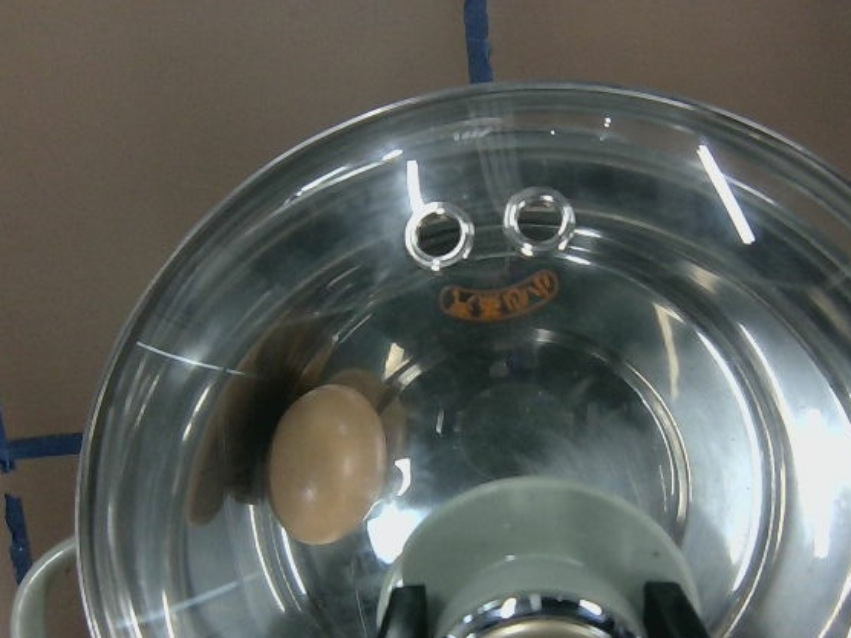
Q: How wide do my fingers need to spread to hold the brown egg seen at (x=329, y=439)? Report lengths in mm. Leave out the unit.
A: 40
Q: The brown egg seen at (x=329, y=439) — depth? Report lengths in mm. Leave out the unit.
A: 251
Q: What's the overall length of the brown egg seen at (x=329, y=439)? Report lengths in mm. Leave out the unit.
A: 56
